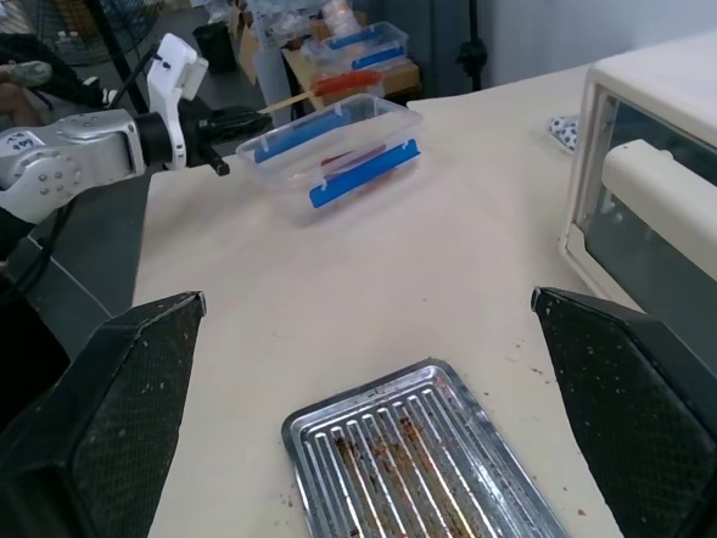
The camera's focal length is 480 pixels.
From the lens, the surface at (643,272) is about 34.8 centimeters away.
Of the surface at (710,269) and the surface at (143,286), the one sitting further away is the surface at (143,286).
In this photo, of the surface at (129,334) and the surface at (301,239), the more distant one is the surface at (301,239).
